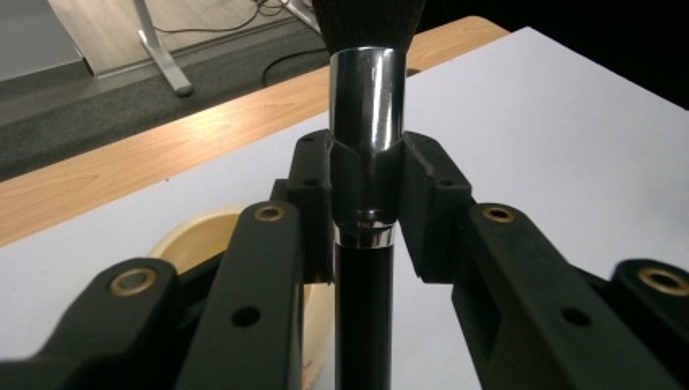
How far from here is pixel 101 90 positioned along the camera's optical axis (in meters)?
1.38

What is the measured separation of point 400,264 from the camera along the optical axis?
29.6 centimetres

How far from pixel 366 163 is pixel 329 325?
0.10 metres

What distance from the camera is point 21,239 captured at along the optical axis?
279 millimetres

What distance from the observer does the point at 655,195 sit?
370 mm

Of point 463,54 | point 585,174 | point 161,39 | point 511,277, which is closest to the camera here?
point 511,277

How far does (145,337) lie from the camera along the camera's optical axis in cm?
5.1

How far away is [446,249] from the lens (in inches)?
3.33

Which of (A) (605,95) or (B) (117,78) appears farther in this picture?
(B) (117,78)

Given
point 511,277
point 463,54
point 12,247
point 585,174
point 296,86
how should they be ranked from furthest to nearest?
point 463,54 → point 296,86 → point 585,174 → point 12,247 → point 511,277

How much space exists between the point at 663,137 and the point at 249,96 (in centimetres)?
51.8

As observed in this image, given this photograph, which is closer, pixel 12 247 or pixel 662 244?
pixel 12 247

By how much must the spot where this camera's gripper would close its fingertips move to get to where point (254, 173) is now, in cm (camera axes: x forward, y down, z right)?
(23.5, -1.7, -9.2)

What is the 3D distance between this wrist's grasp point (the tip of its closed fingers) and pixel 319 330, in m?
0.09

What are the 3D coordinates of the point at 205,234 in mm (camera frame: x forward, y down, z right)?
(199, 22, -78)

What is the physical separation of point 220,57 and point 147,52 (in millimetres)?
321

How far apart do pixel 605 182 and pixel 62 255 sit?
1.681ft

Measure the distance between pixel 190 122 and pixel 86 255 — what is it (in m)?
0.19

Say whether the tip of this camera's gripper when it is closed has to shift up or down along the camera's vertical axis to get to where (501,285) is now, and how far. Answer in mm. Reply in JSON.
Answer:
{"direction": "down", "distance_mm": 21}

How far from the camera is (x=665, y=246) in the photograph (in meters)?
0.33

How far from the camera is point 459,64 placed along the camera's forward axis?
0.49 meters

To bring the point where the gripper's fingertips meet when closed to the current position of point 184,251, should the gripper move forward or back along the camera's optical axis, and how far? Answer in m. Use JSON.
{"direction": "forward", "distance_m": 0.084}

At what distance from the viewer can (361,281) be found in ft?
0.34

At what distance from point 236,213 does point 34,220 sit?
0.25 m

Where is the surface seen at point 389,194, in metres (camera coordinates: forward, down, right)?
(0.102, 0.000, 0.013)

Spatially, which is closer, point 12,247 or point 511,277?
point 511,277

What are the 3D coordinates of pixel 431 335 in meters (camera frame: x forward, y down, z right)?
(0.261, 0.104, 0.064)
